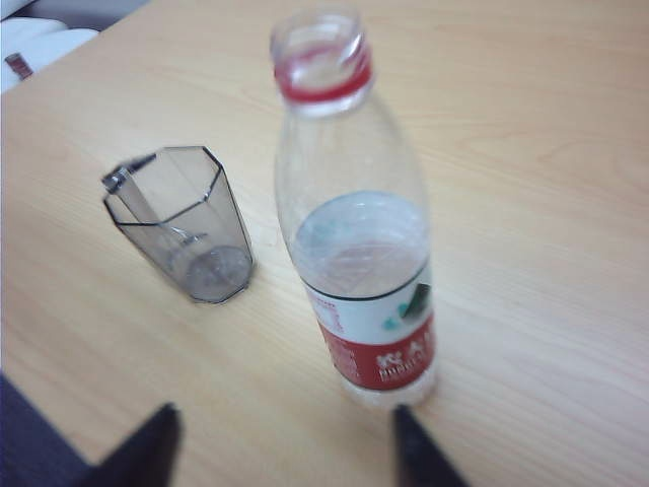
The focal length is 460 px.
[request] I'd like the real length of the mug @ 183,223, please. A rough figure will do. Say it as you would aloud.
[reply] One hundred eighteen millimetres
[request] Do you think the mug @ 183,223 or the bottle @ 354,234 is closer to the camera?
[reply] The bottle
[request] Give me the width of the mug @ 183,223, please. A rough figure will do. Say it as you would aloud.
[reply] Seventy-three millimetres
